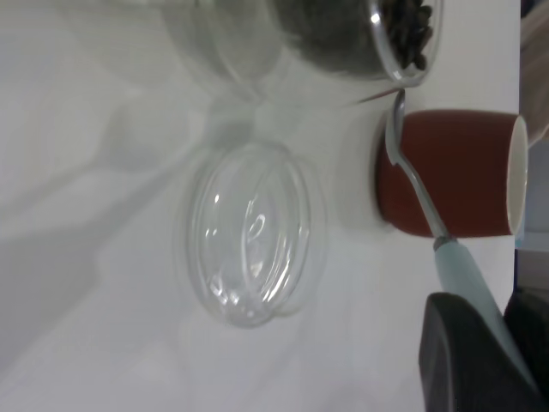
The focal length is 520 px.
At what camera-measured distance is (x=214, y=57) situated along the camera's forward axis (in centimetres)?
22.4

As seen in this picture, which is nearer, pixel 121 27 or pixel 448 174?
pixel 121 27

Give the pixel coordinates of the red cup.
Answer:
(445, 172)

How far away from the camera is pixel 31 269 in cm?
16.2

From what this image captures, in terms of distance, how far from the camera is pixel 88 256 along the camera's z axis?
179mm

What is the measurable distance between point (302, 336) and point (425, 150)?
148 millimetres

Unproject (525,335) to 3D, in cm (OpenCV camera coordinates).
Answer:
(5.2, 2.6, 11.4)

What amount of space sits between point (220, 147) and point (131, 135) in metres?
0.05

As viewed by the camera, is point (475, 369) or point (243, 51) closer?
point (475, 369)

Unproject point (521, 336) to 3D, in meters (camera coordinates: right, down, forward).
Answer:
(0.052, 0.027, 0.115)

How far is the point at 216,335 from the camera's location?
0.24 metres

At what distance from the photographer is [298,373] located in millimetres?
306

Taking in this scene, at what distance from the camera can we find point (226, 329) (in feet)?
0.81

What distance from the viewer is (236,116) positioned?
23.9cm

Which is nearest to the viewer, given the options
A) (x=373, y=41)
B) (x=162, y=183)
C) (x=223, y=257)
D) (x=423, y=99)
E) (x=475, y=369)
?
(x=475, y=369)

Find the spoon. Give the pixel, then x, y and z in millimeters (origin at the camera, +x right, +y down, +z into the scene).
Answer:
(464, 275), at (48, 16, 137)

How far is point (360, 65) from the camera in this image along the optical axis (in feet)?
0.65

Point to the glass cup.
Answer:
[343,43]
